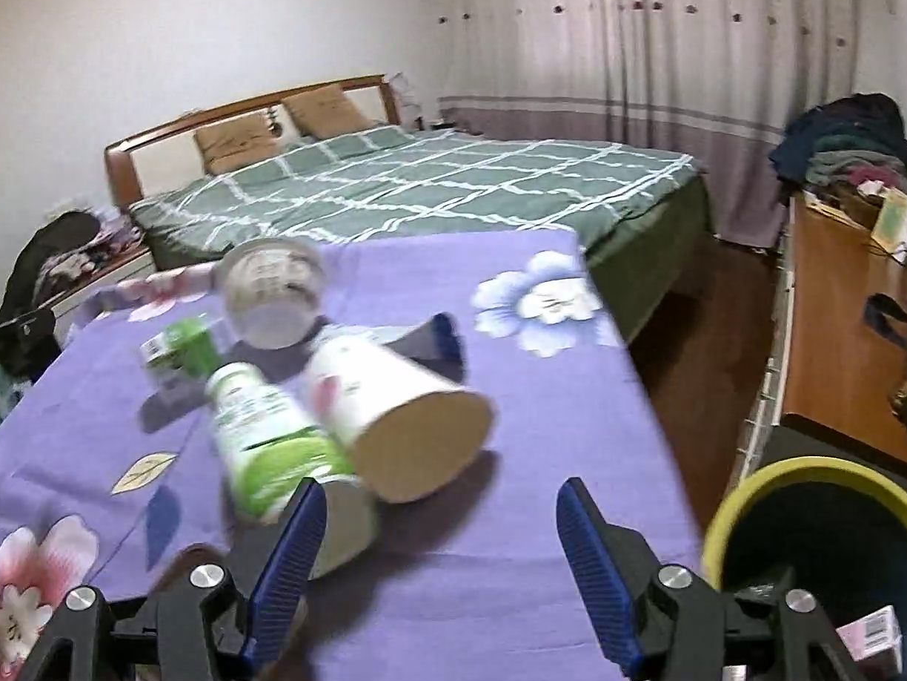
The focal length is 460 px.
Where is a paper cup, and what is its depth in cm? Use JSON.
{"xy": [408, 429], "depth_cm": 19.7}
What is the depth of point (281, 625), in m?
0.076
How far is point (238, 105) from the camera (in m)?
2.038
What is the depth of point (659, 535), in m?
0.177
